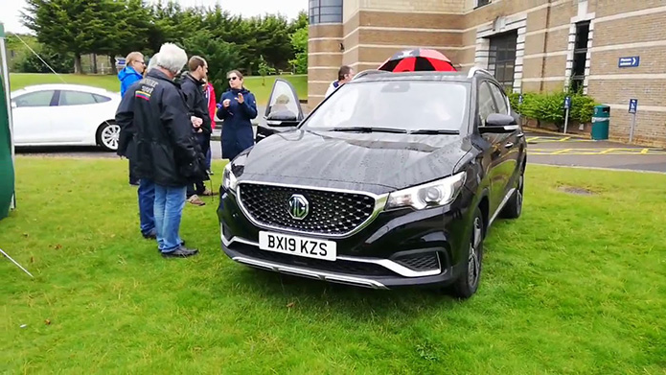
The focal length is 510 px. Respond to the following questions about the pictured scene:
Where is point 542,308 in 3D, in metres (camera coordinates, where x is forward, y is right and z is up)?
(3.57, 1.47, -0.85)

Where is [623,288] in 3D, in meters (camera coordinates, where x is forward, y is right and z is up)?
(3.93, 2.24, -0.78)

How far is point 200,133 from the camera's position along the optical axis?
615 centimetres

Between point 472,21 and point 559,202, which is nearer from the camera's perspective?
point 559,202

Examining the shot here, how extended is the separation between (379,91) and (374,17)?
2811 centimetres

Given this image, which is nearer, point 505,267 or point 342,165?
point 342,165

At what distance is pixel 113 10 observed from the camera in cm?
4212

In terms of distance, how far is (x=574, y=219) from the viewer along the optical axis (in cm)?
600

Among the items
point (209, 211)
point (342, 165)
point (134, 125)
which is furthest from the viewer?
point (209, 211)

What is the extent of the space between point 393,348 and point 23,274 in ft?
9.90

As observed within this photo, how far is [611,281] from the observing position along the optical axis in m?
4.06

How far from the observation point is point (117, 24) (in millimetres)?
41716

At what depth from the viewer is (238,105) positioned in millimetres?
6518

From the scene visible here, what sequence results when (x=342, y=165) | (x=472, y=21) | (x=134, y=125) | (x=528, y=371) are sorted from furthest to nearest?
(x=472, y=21), (x=134, y=125), (x=342, y=165), (x=528, y=371)

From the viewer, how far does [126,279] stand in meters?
4.00

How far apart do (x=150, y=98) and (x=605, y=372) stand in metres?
3.59

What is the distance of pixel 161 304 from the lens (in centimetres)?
355

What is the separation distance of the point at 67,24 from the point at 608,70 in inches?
1496

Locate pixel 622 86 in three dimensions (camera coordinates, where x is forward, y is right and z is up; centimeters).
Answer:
(1663, 945, 328)

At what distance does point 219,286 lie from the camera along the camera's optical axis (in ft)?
12.7

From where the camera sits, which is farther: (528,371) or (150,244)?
(150,244)

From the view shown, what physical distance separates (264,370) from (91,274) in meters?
2.09

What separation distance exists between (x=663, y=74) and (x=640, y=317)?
47.9ft
